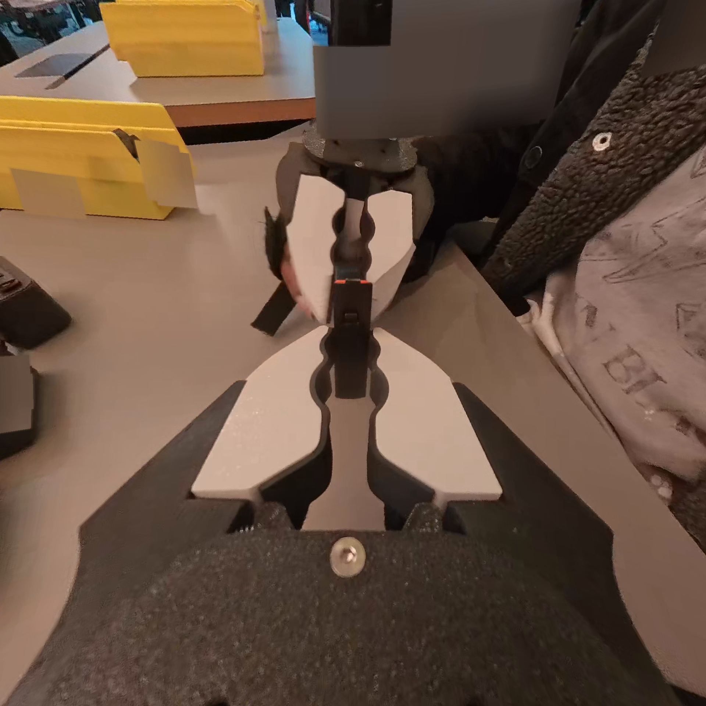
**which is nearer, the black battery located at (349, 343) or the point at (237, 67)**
the black battery located at (349, 343)

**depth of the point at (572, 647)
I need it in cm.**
around 4.1 cm

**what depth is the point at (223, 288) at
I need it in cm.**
around 31.9 cm

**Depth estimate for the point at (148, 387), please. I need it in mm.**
around 245 mm

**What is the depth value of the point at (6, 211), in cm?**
around 40.6 cm

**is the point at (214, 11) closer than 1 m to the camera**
yes

